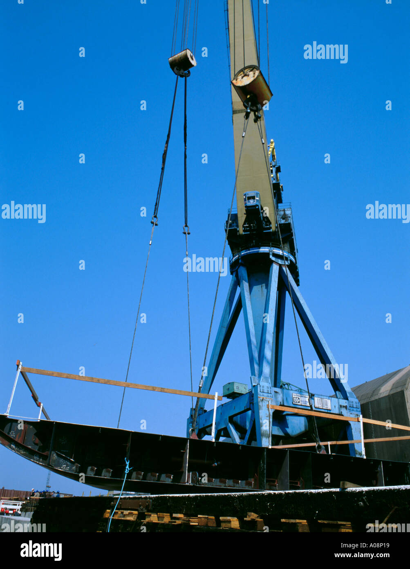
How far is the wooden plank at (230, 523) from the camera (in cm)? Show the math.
Opposite edges: (220, 522), (239, 523)
Real size ≈ 20.3 cm
Size in the image = √((239 - 220)² + (523 - 522)²) = 19 px
Focal length ≈ 420 px
Depth = focal length · real size / size in the image = 420 · 20.3 / 19 = 448.7 cm
